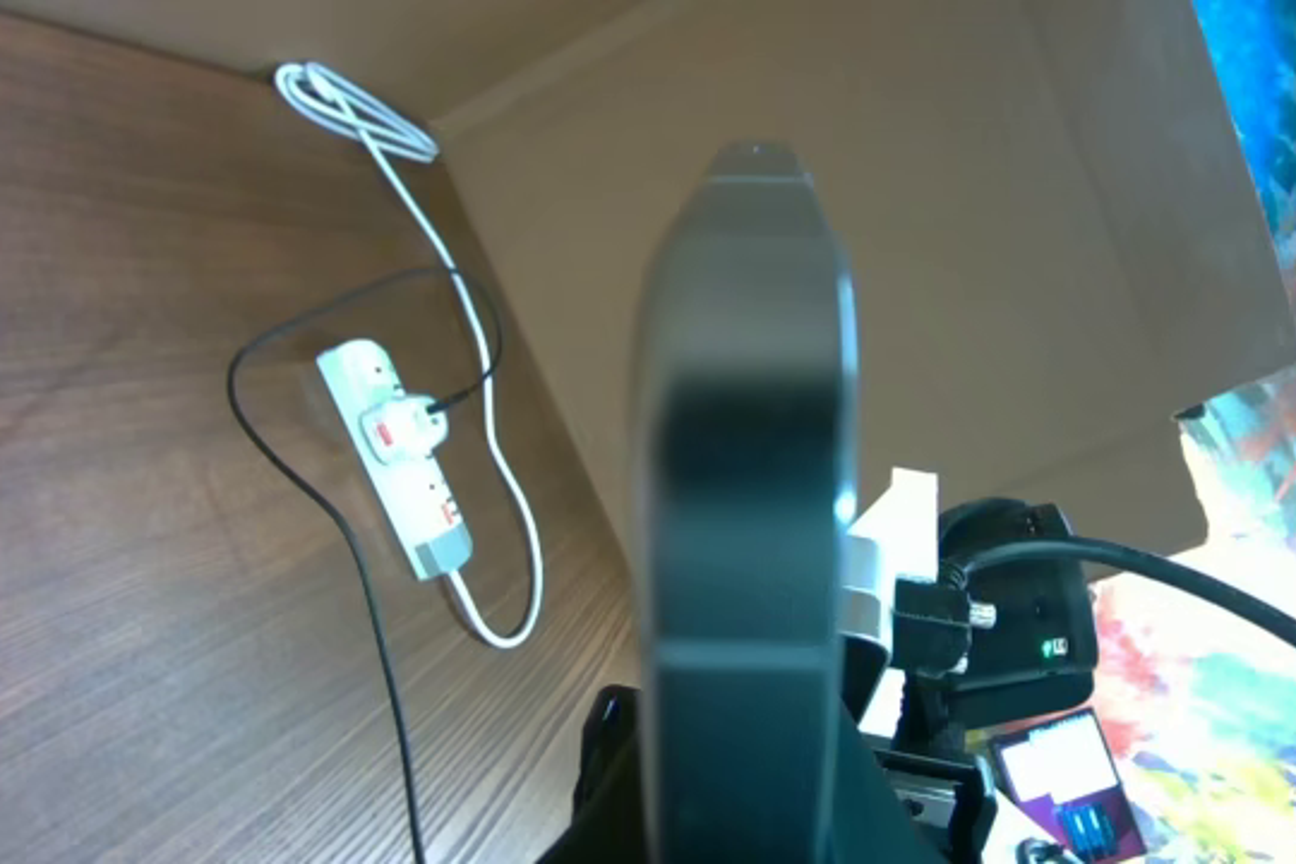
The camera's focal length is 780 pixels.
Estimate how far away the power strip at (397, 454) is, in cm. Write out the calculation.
Physical size ≈ 20.2 cm
Opposite edges: (344, 343), (452, 570)
Size in the image = √((452 − 344)² + (570 − 343)²) = 251 px
Distance = focal length × physical size / size in the image = 780 × 20.2 / 251 = 62.8 cm
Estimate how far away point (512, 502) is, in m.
0.788
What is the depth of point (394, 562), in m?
0.614
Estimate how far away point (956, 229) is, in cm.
80.4
